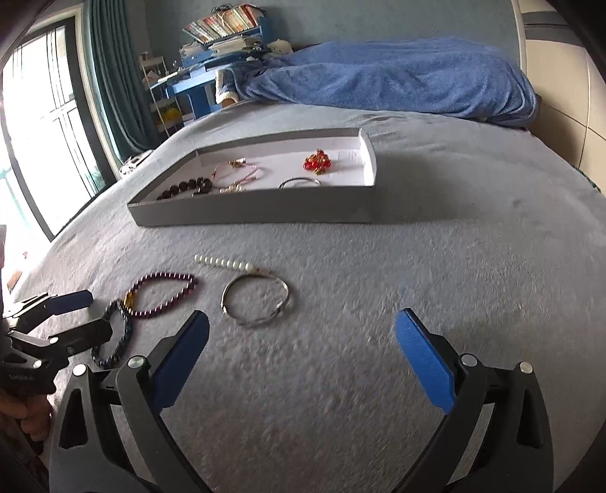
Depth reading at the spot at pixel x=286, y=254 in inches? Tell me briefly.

Looks like 7.2 inches.

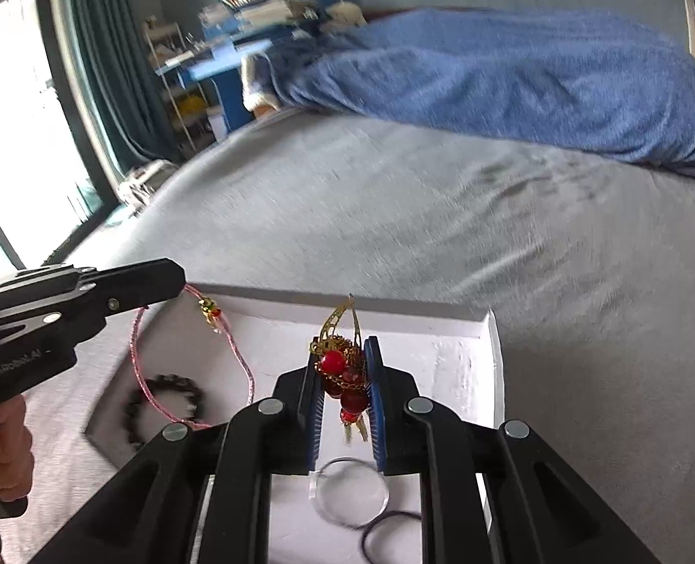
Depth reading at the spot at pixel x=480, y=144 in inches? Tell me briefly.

Looks like 21.2 inches.

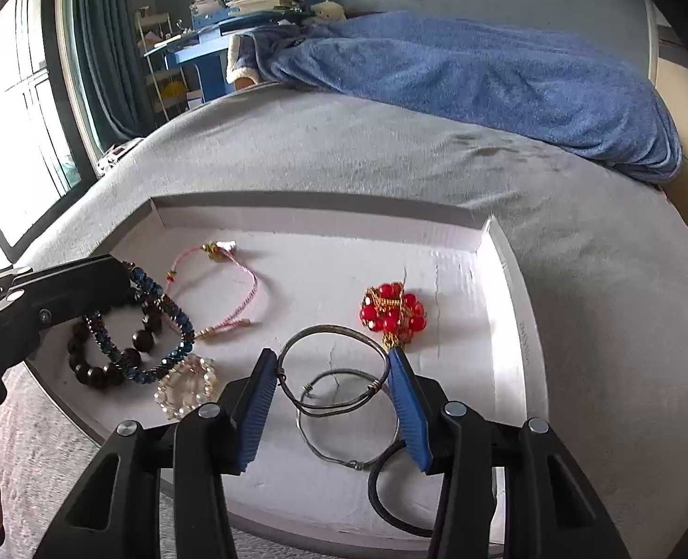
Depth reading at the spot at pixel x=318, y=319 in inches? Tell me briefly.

Looks like 6.4 inches.

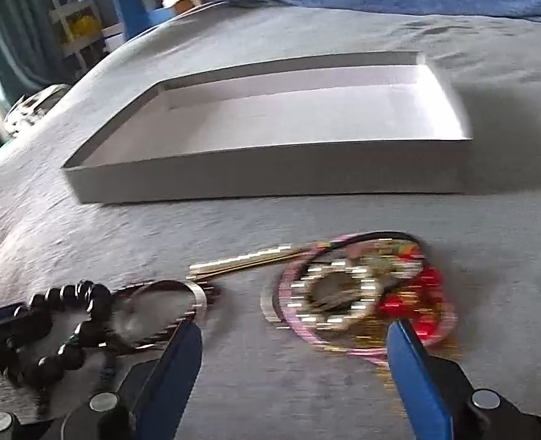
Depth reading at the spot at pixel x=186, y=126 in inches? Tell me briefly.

Looks like 14.4 inches.

